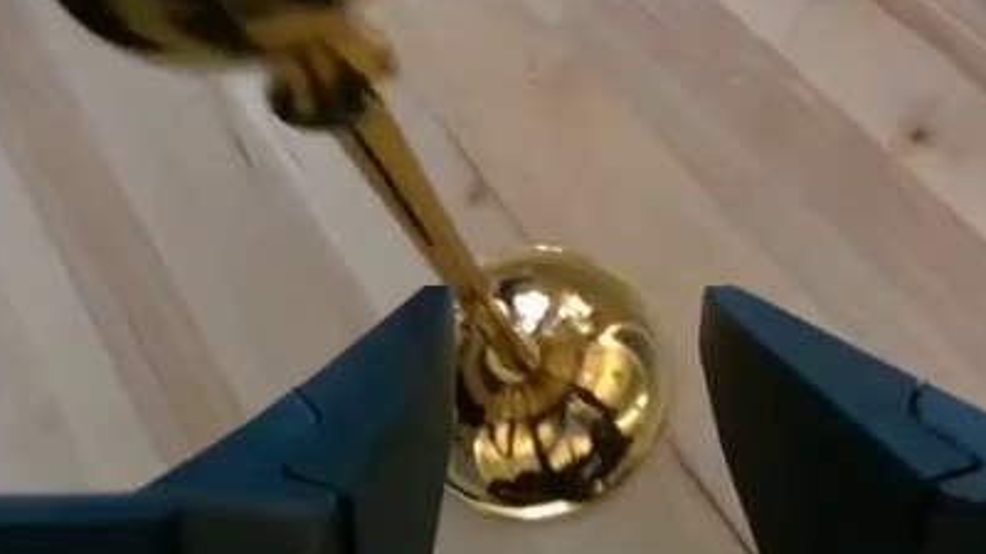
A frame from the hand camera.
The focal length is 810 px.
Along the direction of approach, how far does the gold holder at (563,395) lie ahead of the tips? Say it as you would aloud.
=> seventy-five millimetres
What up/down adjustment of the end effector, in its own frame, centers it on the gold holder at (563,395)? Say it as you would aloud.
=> sixty-one millimetres down
